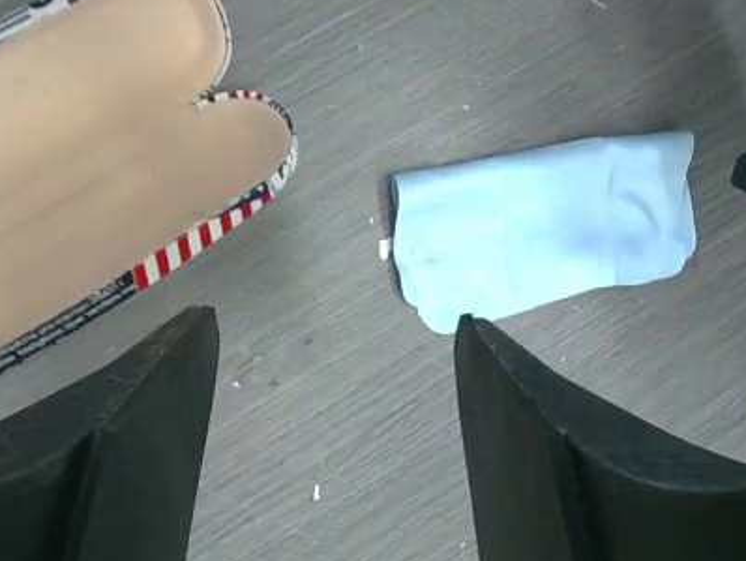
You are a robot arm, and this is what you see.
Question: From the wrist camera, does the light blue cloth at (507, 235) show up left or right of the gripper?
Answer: right

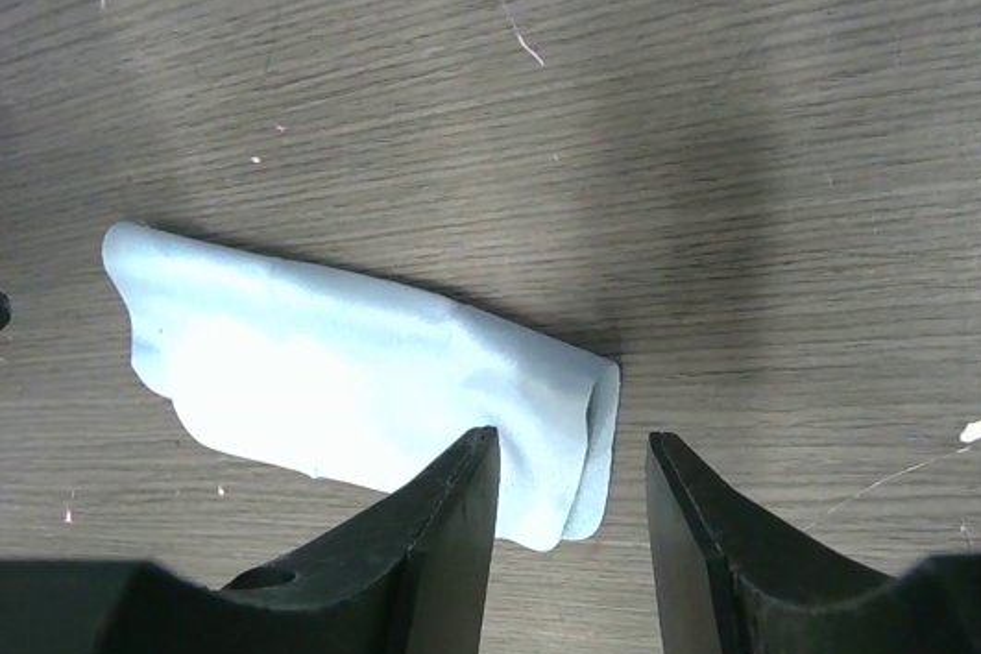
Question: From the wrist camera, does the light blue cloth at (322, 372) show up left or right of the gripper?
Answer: left

